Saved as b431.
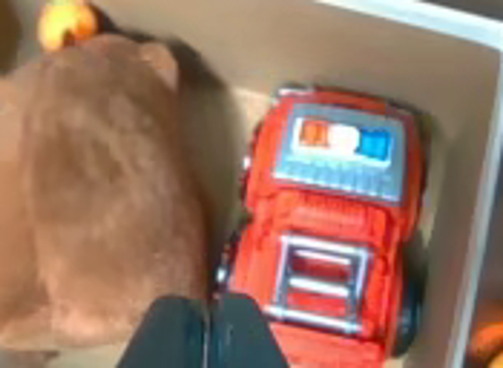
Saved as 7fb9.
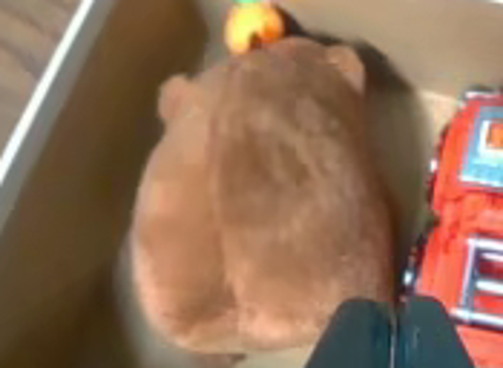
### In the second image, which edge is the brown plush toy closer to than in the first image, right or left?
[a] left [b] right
b

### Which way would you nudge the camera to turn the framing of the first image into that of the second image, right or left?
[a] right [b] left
b

